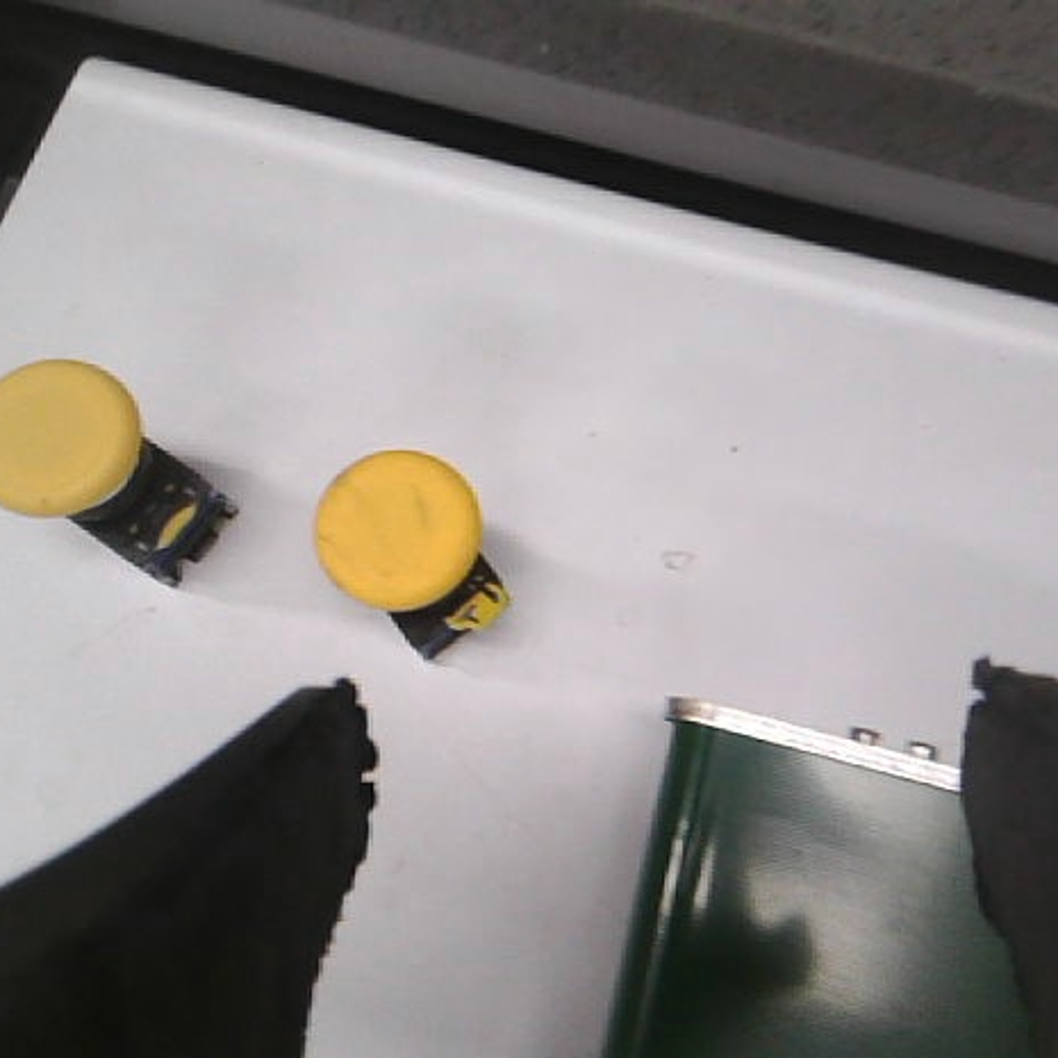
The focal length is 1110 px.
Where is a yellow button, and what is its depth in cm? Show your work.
Pixel: (55, 433)
Edge pixels: (54, 360), (54, 515)
Span in pixels = 515 - 360 = 155 px
Physical span ~ 3.7 cm
Depth = focal length * physical span / span in pixels = 1110 * 3.7 / 155 = 26.5 cm
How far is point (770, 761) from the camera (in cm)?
25.0
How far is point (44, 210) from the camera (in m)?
0.355
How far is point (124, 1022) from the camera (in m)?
0.071
